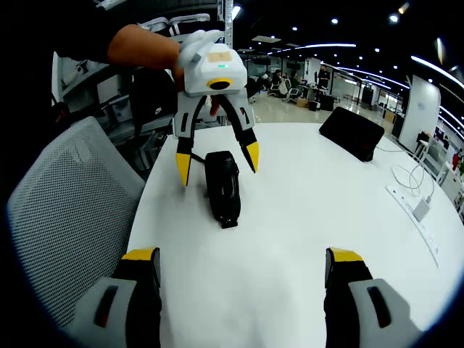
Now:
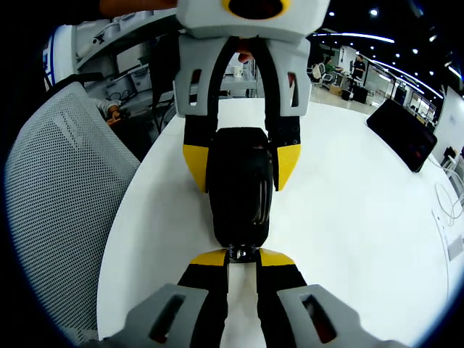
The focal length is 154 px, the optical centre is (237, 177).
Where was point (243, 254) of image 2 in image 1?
[229, 220]
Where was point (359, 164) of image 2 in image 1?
[307, 163]
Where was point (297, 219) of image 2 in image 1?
[259, 201]
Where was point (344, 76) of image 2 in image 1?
[309, 88]
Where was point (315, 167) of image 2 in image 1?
[271, 170]
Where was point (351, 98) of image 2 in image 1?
[318, 108]
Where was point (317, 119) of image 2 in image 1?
[275, 136]
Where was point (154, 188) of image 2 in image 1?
[162, 195]
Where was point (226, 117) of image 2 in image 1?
[205, 143]
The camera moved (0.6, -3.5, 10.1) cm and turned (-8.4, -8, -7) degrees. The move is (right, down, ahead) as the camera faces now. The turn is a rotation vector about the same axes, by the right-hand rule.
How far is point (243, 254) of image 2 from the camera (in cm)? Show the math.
Match in image 1: (229, 220)
Lens distortion: too large to triangulate
Depth ~ 11.3 cm
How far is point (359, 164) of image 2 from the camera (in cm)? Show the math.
Match in image 1: (307, 163)
Lens distortion: too large to triangulate
Depth ~ 20.7 cm
